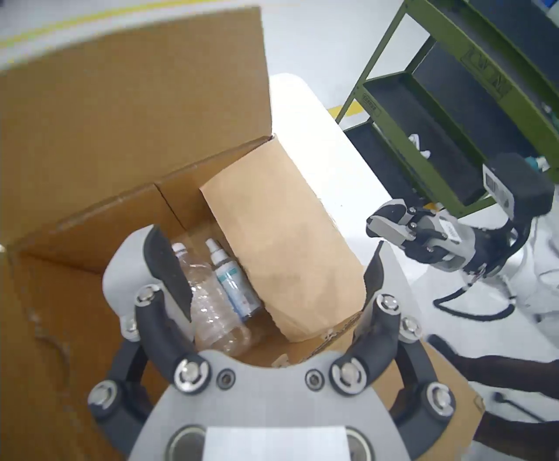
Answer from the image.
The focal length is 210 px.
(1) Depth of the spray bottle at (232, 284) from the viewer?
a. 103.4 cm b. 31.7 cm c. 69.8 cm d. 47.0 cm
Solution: b
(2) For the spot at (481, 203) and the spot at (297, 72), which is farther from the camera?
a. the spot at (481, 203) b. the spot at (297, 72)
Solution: b
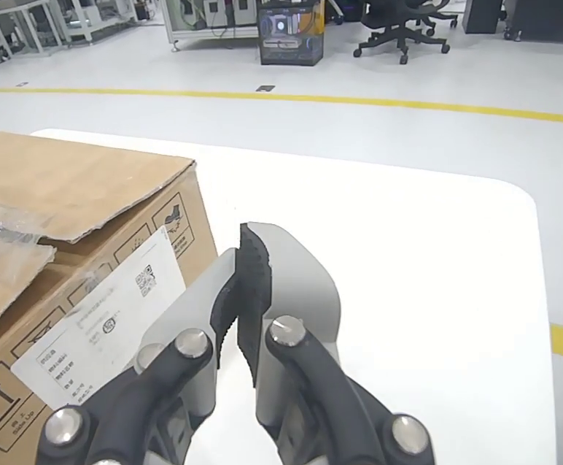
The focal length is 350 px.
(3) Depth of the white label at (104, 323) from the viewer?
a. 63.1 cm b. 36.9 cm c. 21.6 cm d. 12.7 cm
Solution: c
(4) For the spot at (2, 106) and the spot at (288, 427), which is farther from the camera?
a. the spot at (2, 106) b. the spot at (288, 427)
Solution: a
